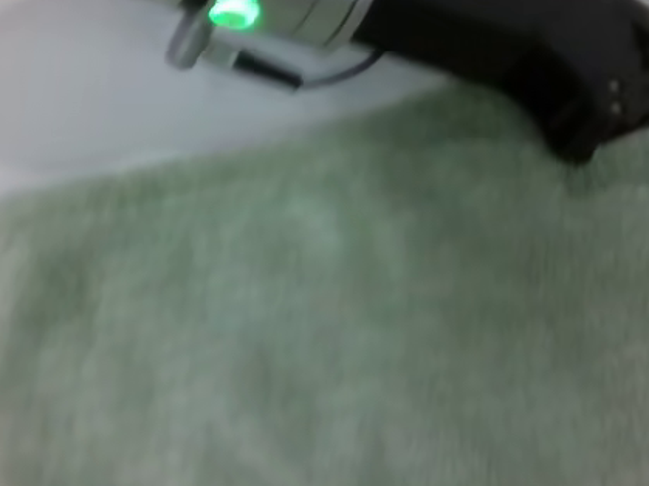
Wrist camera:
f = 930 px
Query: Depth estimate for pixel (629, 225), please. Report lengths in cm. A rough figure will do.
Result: approximately 33 cm
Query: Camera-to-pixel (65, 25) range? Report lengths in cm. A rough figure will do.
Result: approximately 37 cm
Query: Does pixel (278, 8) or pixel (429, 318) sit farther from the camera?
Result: pixel (429, 318)
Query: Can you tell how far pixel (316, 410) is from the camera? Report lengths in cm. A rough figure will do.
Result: approximately 30 cm
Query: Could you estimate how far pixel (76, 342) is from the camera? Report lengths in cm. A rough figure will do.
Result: approximately 31 cm
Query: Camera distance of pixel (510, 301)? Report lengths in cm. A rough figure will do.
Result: approximately 32 cm
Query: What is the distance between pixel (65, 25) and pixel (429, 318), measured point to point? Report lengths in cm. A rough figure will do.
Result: approximately 18 cm
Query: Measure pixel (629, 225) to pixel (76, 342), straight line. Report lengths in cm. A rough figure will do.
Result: approximately 19 cm
